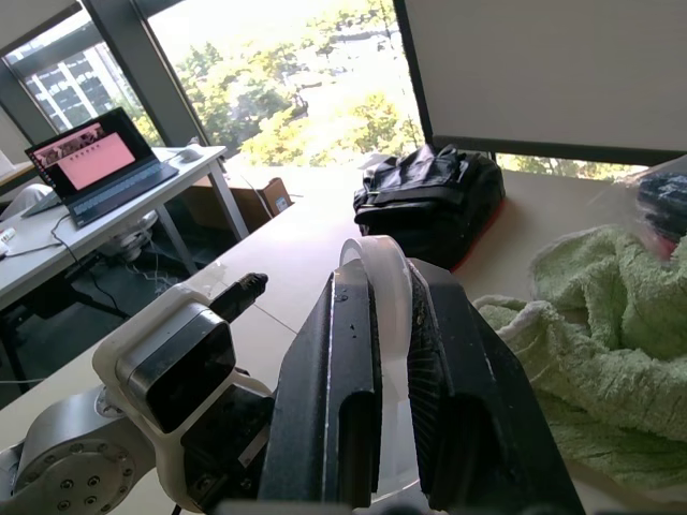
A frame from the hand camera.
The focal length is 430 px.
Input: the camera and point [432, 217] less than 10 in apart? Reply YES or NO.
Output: NO
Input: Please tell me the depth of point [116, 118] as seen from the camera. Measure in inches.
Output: Its depth is about 45.1 in.
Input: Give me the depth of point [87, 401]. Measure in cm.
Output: It's about 22.5 cm away.
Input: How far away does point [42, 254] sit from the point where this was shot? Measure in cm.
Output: Roughly 102.1 cm from the viewpoint.
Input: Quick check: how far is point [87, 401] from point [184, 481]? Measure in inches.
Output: About 3.1 in, straight-line.
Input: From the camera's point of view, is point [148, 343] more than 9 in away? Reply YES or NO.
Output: NO
